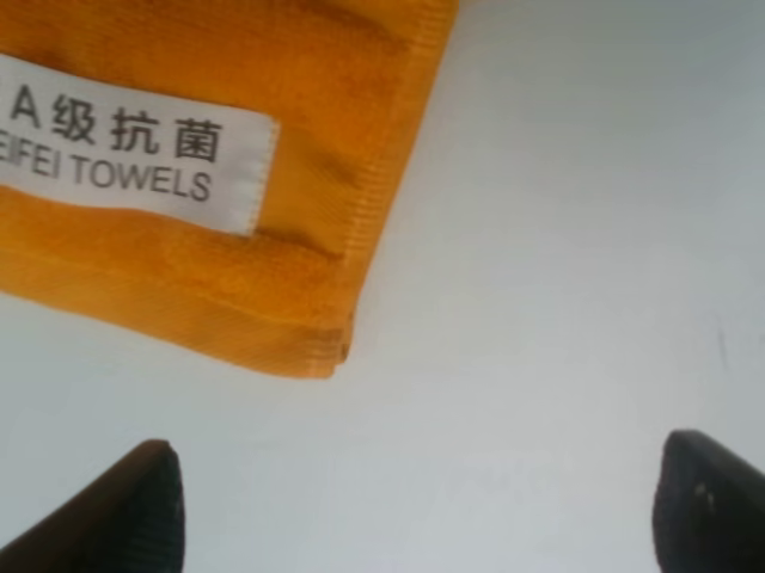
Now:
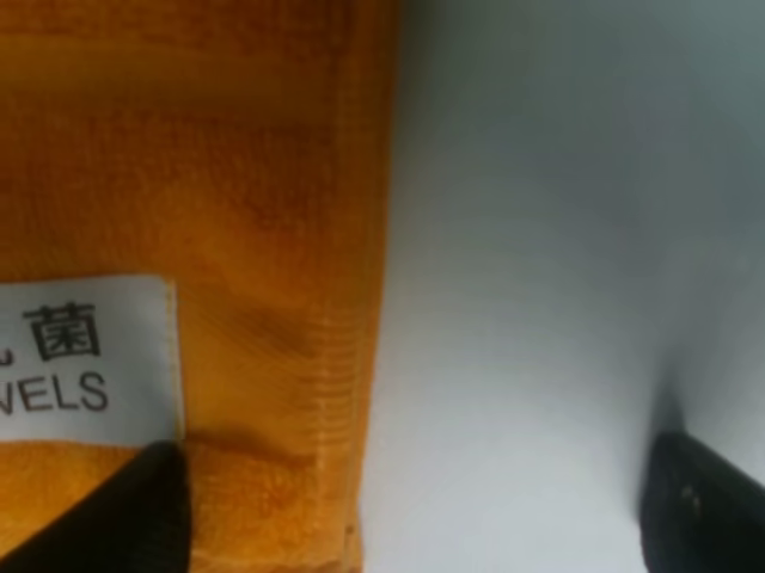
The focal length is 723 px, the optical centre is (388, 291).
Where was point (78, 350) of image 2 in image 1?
[200, 155]
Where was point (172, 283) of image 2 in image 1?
[279, 123]
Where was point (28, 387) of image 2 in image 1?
[159, 172]
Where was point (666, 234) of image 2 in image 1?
[587, 155]
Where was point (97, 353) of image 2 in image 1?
[212, 161]
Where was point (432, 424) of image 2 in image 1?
[416, 254]
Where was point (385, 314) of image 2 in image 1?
[404, 174]
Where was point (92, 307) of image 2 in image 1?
[220, 127]
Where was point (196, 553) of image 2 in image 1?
[247, 311]
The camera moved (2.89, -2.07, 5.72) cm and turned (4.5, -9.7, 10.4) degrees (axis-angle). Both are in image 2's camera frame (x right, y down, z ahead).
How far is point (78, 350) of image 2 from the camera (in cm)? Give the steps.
In image 1: (200, 155)
Lens distortion: small
Without the rotation = (200, 155) rotated by (-4.5, 9.7, -10.4) degrees = (312, 240)
Parallax in x = 312 - 78 = 234 px
Pixels from centre = 312 - 388 = -76 px
Depth = (focal length * move right - pixels from centre * move ahead) / parallax = (723 * 2.89 - (-76) * 5.72) / 234 = (2089.47 - (-434.72)) / 234 = 2524.19 / 234 = 10.8 cm
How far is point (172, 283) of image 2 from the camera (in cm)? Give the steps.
In image 1: (279, 123)
Lens distortion: small
Without the rotation = (279, 123) rotated by (-4.5, 9.7, -10.4) degrees = (380, 194)
Parallax in x = 380 - 172 = 208 px
Pixels from centre = 380 - 388 = -8 px
Depth = (focal length * move right - pixels from centre * move ahead) / parallax = (723 * 2.89 - (-8) * 5.72) / 208 = (2089.47 - (-45.76)) / 208 = 2135.23 / 208 = 10.3 cm
